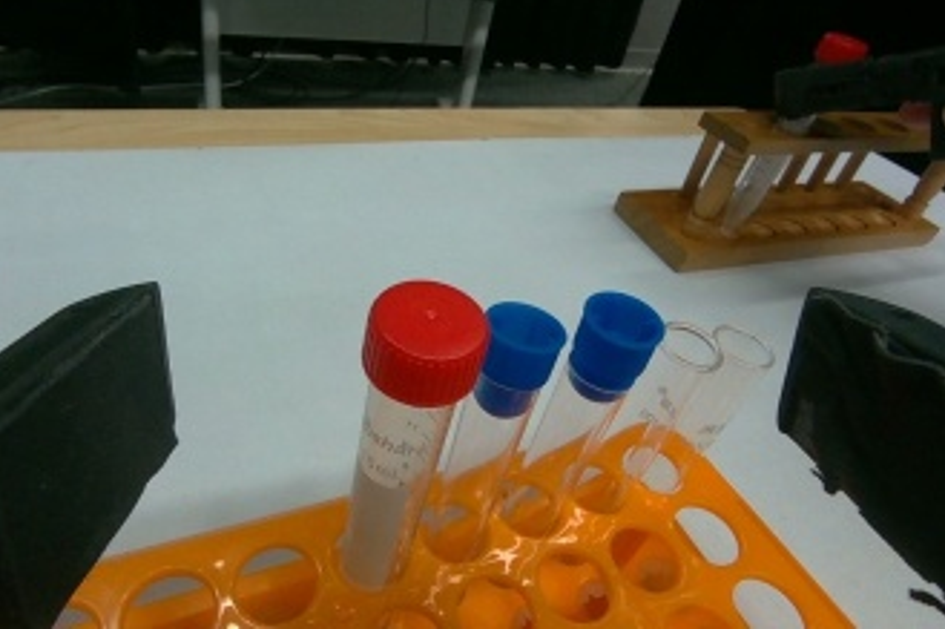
**The blue cap at (621,328) — how wide is it in reality? Tell me briefly.**
Maybe 1.4 cm.

**How long would the blue cap at (621,328) be if I held it up to a ruler? Tell me briefly.**
Around 2.3 cm, longest side.

